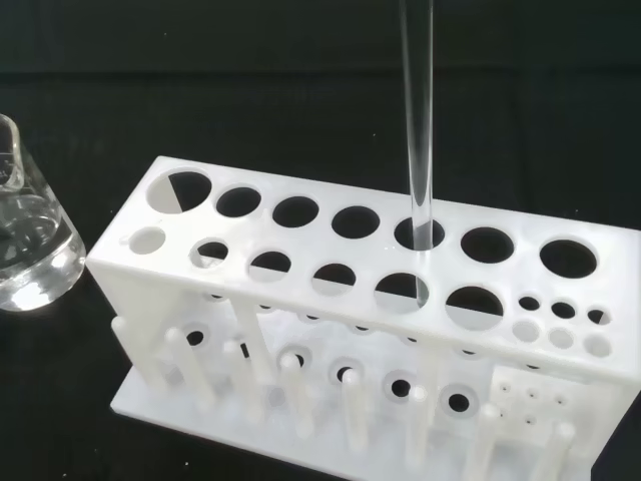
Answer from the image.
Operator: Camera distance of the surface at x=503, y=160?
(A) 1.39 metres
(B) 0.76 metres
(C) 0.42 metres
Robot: C
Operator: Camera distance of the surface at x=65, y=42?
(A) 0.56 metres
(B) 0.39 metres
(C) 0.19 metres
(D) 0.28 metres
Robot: A
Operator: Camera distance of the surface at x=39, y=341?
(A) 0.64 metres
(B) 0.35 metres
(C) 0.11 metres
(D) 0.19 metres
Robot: B
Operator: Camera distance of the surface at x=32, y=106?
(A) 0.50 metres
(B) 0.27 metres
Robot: A
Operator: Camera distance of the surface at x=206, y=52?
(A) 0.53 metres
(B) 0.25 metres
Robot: A
